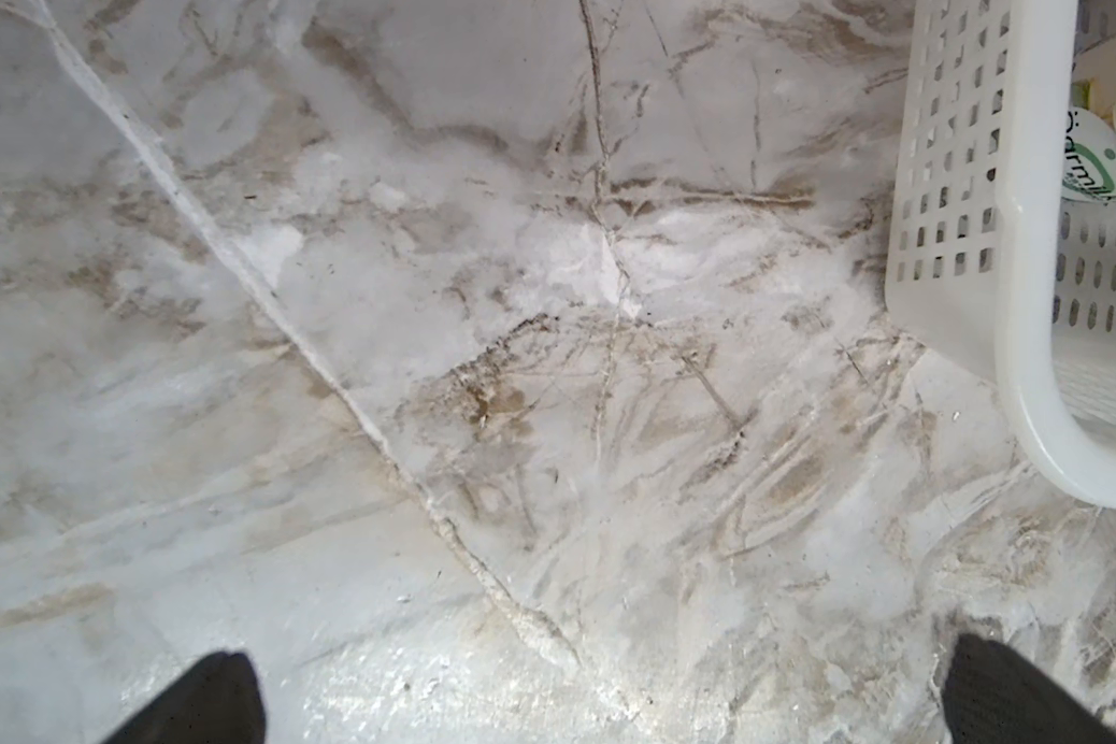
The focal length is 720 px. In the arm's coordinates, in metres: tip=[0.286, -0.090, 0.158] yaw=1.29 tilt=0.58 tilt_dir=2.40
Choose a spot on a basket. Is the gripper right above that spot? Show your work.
Basket: at (1036, 285)
Where the gripper would land: (484, 453)
Offset right in the image ≈ 0.114 m
Offset up in the image ≈ 0.049 m
Image right, in the arm's axes = (cos(yaw), sin(yaw)) = (cos(1.29), sin(1.29)) = (0.277, 0.961)
Image up, in the arm's axes = (-sin(yaw), cos(yaw)) = (-0.961, 0.277)
Move = offset right × image right + offset up × image up = 0.114 × (0.277, 0.961) + 0.049 × (-0.961, 0.277) = (-0.016, 0.123) m
New position = tip + move = (0.286, -0.090) + (-0.016, 0.123) = (0.270, 0.033) m
Length of the move = √((-0.016)² + 0.123²) = 0.124 m
Lined up (within 0.02 m)? 0.124 ≥ 0.02, so no
